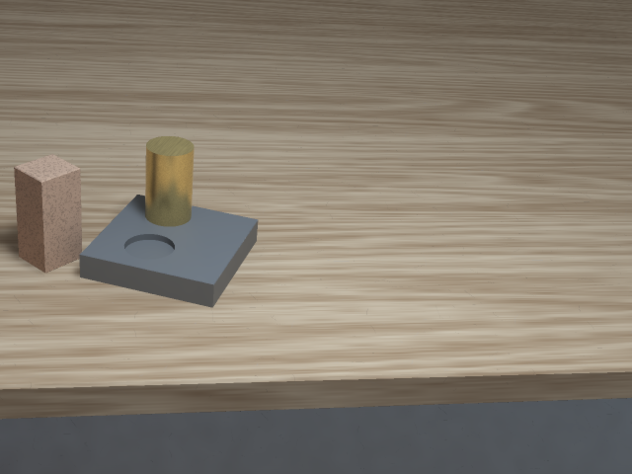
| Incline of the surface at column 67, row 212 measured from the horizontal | 90° |
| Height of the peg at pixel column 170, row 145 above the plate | 2.7in |
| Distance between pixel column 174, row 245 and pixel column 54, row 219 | 3.9in |
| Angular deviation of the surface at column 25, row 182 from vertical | 0° |
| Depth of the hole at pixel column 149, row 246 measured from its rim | 0.2in |
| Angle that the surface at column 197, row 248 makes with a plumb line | 90° |
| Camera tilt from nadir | 61° |
